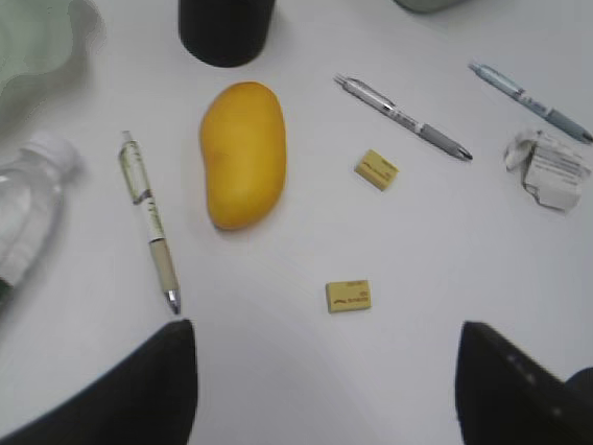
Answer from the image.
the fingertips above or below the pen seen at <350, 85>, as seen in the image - below
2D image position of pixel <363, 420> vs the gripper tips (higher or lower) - lower
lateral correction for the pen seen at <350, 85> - 1.1 in to the right
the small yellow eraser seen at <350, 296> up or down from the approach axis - down
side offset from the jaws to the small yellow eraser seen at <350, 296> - 0.9 in to the right
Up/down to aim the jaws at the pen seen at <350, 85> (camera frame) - up
